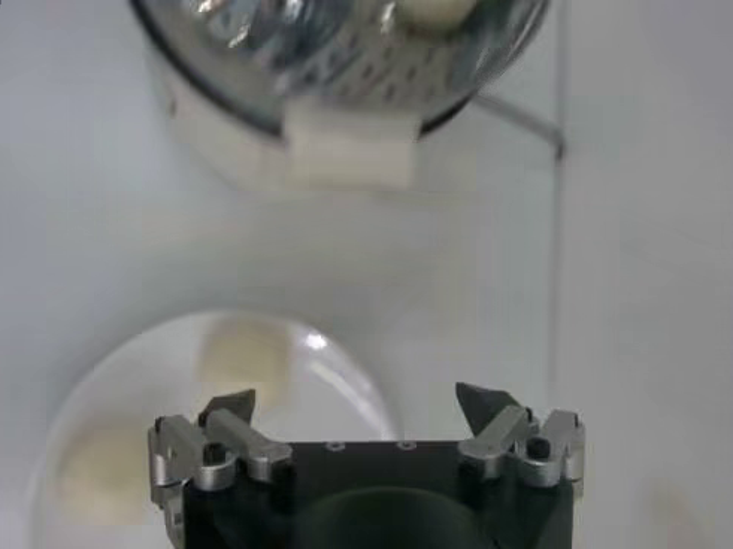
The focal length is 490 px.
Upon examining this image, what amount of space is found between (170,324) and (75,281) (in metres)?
0.094

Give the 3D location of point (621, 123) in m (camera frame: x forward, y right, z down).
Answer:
(0.513, 0.257, -0.153)

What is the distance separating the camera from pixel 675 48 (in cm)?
46.7

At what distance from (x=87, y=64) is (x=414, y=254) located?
363 millimetres

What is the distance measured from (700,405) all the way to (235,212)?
42.8 centimetres

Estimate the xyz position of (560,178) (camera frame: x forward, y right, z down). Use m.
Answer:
(0.588, 0.225, -0.112)

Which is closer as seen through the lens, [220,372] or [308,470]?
[308,470]

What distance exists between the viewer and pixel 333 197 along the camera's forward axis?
1.642ft

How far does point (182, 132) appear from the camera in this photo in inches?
17.68

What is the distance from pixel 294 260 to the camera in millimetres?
479

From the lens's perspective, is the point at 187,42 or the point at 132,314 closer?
the point at 187,42

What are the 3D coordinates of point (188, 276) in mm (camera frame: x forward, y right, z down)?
(444, -164, 2)

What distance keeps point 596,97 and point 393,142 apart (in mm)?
351

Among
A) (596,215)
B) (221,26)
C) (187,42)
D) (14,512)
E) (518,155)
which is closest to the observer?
(221,26)

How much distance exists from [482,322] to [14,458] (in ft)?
1.484

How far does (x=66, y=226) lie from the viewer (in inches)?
16.42

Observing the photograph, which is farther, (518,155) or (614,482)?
(518,155)

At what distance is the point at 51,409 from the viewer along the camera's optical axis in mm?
394

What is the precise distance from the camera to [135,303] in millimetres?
427

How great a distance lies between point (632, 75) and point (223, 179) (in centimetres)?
41.9

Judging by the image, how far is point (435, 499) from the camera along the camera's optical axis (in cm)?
13.9

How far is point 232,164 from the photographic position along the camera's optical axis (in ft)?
1.430

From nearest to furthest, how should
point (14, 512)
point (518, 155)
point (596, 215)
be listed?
1. point (14, 512)
2. point (596, 215)
3. point (518, 155)
